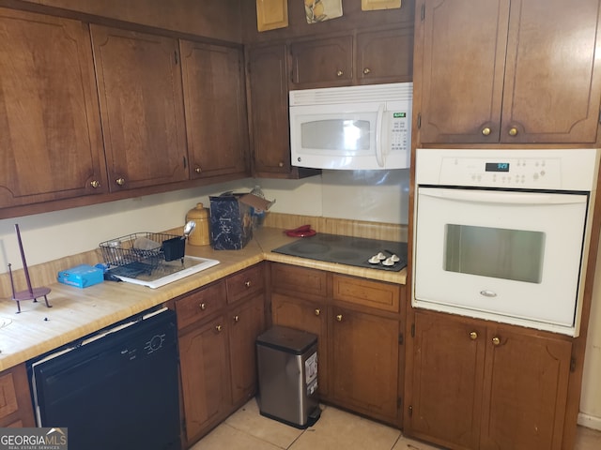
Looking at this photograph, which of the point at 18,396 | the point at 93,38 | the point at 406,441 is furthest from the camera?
the point at 406,441

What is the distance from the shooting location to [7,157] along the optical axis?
5.62 ft

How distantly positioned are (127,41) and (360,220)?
158cm

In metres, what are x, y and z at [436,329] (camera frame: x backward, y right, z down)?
(-2.12, 0.63, 0.48)

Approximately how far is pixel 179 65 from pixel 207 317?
1272mm

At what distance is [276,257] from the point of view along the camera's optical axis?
2514 millimetres

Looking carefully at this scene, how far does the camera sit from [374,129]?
223 centimetres

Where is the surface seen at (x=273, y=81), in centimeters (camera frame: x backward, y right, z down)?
(-260, -15, -82)

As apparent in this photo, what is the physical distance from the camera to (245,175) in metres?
2.80

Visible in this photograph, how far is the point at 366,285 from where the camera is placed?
228 centimetres

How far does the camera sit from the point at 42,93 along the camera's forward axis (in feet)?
5.85

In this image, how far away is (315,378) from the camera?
251 centimetres

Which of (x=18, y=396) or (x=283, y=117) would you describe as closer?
(x=18, y=396)

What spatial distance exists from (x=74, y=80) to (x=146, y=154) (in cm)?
45

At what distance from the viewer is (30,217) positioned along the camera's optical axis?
6.83ft

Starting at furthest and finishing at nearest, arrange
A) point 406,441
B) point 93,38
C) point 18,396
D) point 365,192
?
1. point 365,192
2. point 406,441
3. point 93,38
4. point 18,396

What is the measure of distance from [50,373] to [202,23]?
1.82m

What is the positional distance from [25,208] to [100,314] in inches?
19.9

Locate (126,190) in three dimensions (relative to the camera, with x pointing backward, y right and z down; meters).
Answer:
(-2.15, -0.81, -0.16)

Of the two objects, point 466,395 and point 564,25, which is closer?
point 564,25

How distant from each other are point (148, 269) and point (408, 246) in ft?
4.12

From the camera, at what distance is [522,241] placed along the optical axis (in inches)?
72.2

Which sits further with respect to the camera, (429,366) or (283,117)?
(283,117)
